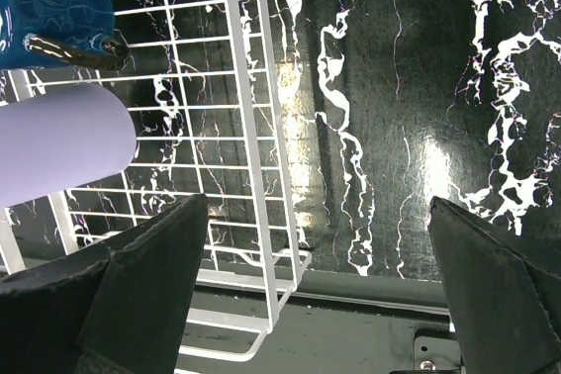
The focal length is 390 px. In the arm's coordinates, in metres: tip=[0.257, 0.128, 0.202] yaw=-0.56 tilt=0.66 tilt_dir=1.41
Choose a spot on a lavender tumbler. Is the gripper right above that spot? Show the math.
Lavender tumbler: pixel (69, 138)
Going straight down, the gripper lands at: (385, 121)
Offset right in the image ~ -0.222 m
Offset up in the image ~ -0.003 m
Image right, in the arm's axes = (cos(yaw), sin(yaw)) = (cos(-0.56), sin(-0.56)) = (0.847, -0.531)
Image up, in the arm's axes = (-sin(yaw), cos(yaw)) = (0.531, 0.847)
Move = offset right * image right + offset up * image up = -0.222 * (0.847, -0.531) + (-0.003) * (0.531, 0.847) = (-0.190, 0.115) m
New position = tip + move = (0.257, 0.128) + (-0.190, 0.115) = (0.067, 0.243) m
Distance to move = sqrt((-0.190)**2 + 0.115**2) = 0.222 m
Lined up (within 0.02 m)? 0.222 >= 0.02, so no
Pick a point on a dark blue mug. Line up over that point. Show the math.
Dark blue mug: pixel (55, 3)
Going straight down, the gripper lands at: (385, 121)
Offset right in the image ~ -0.221 m
Offset up in the image ~ 0.092 m
Image right, in the arm's axes = (cos(yaw), sin(yaw)) = (cos(-0.56), sin(-0.56)) = (0.847, -0.531)
Image up, in the arm's axes = (-sin(yaw), cos(yaw)) = (0.531, 0.847)
Move = offset right * image right + offset up * image up = -0.221 * (0.847, -0.531) + 0.092 * (0.531, 0.847) = (-0.138, 0.195) m
New position = tip + move = (0.257, 0.128) + (-0.138, 0.195) = (0.119, 0.323) m
Distance to move = sqrt((-0.138)**2 + 0.195**2) = 0.239 m
Lined up before moving (within 0.02 m)? 0.239 >= 0.02, so no
